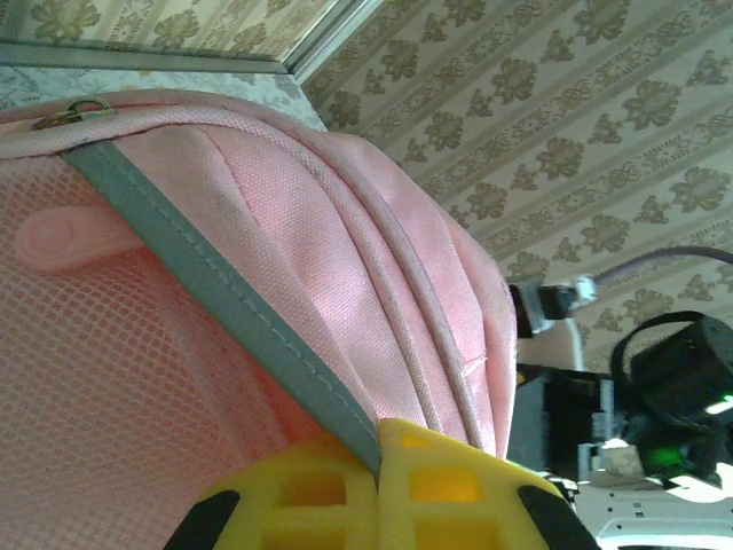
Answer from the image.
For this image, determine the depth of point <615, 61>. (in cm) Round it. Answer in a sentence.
Measured from the camera, point <615, 61> is 62 centimeters away.
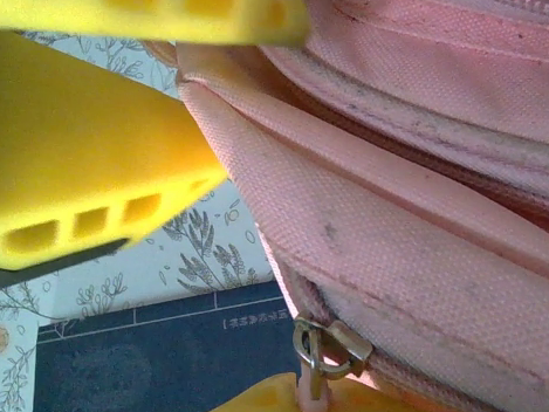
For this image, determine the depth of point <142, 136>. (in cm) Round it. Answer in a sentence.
Measured from the camera, point <142, 136> is 10 centimeters away.
